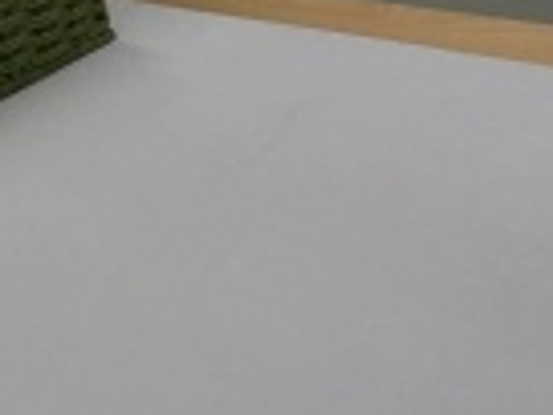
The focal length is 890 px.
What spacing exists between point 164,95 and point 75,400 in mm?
242

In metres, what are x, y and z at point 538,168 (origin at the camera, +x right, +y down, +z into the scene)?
(0.113, -0.016, 0.384)

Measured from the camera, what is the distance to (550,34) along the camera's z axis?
54.8 centimetres

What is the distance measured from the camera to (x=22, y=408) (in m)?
0.301

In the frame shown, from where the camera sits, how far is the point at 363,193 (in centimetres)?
38.8

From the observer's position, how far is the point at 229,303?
13.25 inches

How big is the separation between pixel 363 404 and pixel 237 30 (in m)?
0.344

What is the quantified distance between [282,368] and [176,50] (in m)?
0.304

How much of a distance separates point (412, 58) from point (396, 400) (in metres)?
0.262

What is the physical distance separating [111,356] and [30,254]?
87 mm

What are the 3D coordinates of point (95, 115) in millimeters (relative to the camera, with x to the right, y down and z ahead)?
(-100, -50, 495)

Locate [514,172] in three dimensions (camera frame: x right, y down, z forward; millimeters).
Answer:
(103, -14, 384)

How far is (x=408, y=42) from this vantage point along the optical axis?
0.566 meters

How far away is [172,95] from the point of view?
0.504m

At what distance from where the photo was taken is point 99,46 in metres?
0.580

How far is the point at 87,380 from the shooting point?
0.310 metres

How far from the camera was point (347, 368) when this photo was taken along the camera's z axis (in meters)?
0.297
